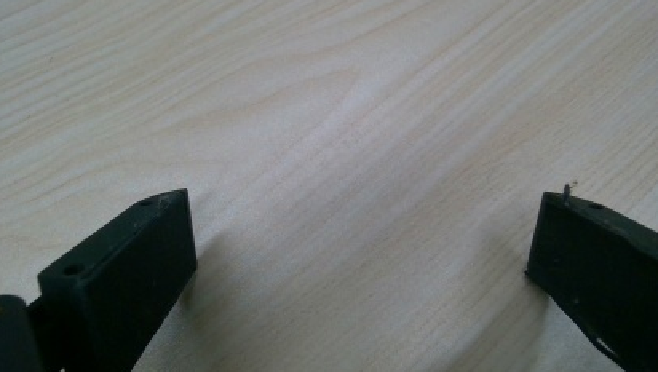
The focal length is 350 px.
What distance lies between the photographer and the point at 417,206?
108mm

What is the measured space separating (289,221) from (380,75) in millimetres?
66

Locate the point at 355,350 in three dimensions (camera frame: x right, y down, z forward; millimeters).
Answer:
(7, 44, 91)

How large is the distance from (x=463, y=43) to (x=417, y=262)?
92 mm

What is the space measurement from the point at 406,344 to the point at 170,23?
151 millimetres

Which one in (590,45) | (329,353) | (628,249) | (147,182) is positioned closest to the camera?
(628,249)

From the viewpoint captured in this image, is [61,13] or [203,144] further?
[61,13]

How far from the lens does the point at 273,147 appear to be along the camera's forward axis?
0.12 meters

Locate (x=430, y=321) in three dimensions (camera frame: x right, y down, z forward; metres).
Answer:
(0.028, 0.037, 0.094)

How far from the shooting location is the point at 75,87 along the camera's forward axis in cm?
13.1

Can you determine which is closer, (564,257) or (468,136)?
(564,257)

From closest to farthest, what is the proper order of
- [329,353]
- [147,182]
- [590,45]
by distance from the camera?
1. [329,353]
2. [147,182]
3. [590,45]

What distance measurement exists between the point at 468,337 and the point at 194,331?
0.244 feet

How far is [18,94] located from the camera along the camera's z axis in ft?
0.42

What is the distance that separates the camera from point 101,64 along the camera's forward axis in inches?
5.33

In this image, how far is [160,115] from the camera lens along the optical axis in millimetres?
124

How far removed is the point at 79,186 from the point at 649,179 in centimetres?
18.4

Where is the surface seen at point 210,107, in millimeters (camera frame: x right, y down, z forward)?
(-43, -28, 125)

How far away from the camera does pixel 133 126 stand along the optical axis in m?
0.12

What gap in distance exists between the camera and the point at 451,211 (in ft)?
0.35

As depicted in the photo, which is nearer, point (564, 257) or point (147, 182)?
point (564, 257)

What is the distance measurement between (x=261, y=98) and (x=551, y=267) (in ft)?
0.34

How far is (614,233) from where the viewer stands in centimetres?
6.5
